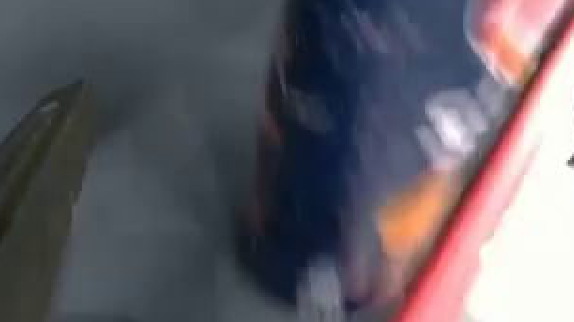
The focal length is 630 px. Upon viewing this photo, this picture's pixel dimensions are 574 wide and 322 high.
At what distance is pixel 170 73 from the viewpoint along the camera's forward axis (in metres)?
0.31

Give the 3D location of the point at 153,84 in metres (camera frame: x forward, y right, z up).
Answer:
(0.302, -0.064, 0.037)

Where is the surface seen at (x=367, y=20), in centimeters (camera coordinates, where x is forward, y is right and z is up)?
(13.5, 1.8, 3.1)

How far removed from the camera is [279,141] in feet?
0.57

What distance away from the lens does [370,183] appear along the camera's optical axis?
17.0cm

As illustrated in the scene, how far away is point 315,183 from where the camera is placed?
17.5 centimetres

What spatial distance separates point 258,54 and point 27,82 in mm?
112

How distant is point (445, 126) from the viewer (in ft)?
0.51

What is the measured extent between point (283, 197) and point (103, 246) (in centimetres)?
9.8

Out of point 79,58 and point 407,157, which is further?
point 79,58

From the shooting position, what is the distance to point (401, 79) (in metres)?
0.14

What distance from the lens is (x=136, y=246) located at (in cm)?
25.1

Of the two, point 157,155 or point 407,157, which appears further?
point 157,155

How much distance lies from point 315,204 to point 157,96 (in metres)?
0.14

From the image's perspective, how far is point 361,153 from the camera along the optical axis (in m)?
0.16

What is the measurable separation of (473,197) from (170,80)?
152mm

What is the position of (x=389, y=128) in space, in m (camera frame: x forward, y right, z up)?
(0.155, 0.026, 0.008)

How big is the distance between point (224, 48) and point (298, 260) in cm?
15.2

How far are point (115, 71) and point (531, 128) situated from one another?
211mm

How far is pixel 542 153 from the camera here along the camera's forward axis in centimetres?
32.7
